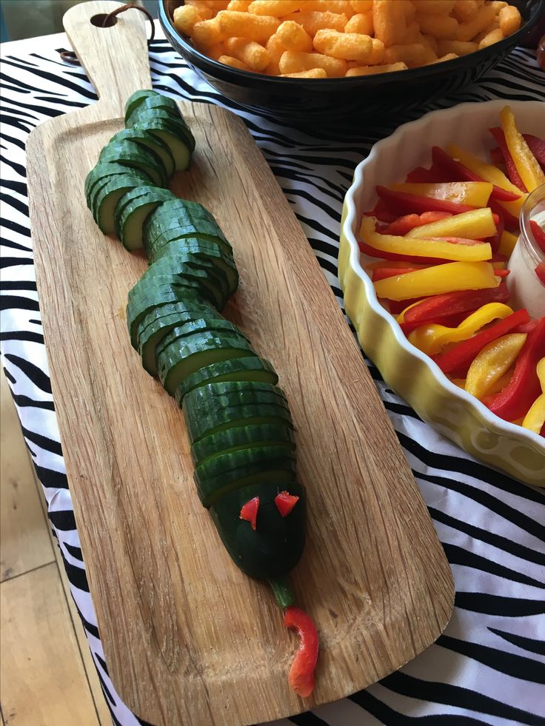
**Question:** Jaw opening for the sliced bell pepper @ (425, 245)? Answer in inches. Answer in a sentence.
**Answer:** The span of the sliced bell pepper @ (425, 245) from edge to edge is 0.7 inches.

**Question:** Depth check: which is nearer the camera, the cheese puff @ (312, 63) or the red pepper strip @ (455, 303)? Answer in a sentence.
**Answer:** Between the red pepper strip @ (455, 303) and the cheese puff @ (312, 63), the nearer to the camera turns out to be the red pepper strip.

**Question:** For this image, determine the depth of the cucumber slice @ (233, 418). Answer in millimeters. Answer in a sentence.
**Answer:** In camera coordinates, the cucumber slice @ (233, 418) has a depth of 459 millimeters.

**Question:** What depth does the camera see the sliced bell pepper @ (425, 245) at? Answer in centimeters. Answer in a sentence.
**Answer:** The depth of the sliced bell pepper @ (425, 245) is 51.8 centimeters.

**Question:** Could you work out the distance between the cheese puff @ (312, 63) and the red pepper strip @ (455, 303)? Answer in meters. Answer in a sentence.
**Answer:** In the real scene, the cheese puff @ (312, 63) and the red pepper strip @ (455, 303) are separated by 0.192 meters, point to point.

